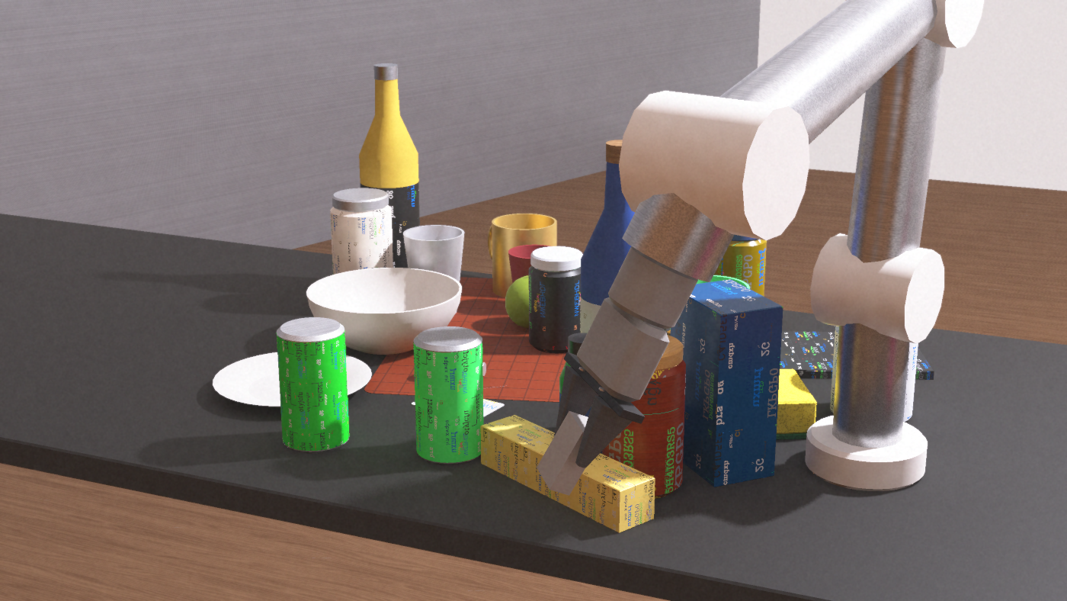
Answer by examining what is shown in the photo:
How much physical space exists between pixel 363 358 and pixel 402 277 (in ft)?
0.50

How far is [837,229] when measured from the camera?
519.9 cm

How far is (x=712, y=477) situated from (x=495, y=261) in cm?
63.6

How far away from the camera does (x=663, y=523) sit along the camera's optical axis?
1.28 meters

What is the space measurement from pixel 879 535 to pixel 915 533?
0.03m

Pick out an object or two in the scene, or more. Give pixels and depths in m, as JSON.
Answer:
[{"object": "box", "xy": [730, 381], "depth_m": 1.326}, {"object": "bowl", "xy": [386, 298], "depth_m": 1.801}]

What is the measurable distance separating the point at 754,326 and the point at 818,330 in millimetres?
487

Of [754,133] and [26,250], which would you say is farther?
[26,250]

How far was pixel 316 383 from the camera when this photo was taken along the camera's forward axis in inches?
55.24

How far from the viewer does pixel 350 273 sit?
1.79 metres

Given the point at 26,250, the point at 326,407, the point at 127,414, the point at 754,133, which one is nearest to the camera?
the point at 754,133

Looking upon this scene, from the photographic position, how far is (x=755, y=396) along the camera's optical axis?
1342mm

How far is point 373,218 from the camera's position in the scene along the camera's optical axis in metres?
1.80

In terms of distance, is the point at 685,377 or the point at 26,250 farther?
the point at 26,250

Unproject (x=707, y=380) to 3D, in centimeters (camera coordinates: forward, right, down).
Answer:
(133.9, 16.0, 7.4)

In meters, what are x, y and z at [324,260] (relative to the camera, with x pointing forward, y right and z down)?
(2.080, -0.299, -0.057)

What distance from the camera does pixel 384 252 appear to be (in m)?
1.82

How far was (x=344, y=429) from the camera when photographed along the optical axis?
4.718ft
